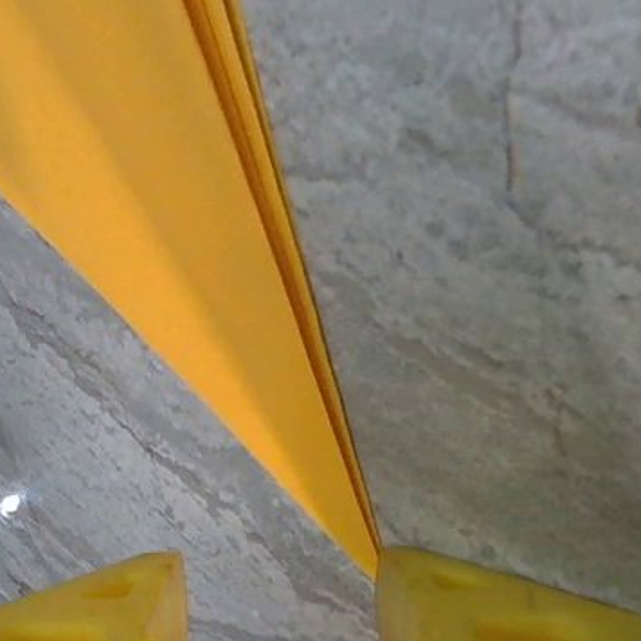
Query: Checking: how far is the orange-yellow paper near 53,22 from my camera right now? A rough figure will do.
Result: 96 mm
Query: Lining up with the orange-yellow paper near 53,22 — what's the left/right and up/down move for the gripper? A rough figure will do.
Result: Left by 32 mm / up by 67 mm
